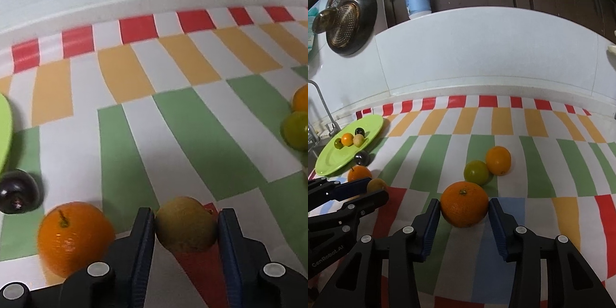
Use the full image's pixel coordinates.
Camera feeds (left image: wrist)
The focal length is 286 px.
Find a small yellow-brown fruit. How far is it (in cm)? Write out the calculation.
Position in the image: (186, 224)
Edges: (186, 196), (186, 253)
Apparent size = 253 − 196 = 57 px
Real size ≈ 2.4 cm
Distance from the camera = focal length × real size ÷ apparent size = 286 × 2.4 ÷ 57 = 12.0 cm
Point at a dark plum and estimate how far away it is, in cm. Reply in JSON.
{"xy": [17, 190], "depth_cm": 14.5}
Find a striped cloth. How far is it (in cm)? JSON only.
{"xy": [217, 149], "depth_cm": 19.7}
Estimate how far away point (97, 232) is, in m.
0.123
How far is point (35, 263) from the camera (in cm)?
13.5
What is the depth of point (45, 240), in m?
0.116
